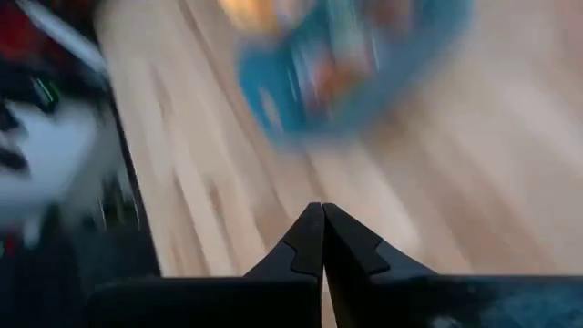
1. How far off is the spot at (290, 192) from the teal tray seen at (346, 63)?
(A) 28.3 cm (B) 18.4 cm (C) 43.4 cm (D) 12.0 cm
D
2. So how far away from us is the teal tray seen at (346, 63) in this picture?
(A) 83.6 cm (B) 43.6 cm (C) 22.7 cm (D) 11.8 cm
C
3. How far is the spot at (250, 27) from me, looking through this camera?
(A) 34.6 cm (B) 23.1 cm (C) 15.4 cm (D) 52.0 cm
B
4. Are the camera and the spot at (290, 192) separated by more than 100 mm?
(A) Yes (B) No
A
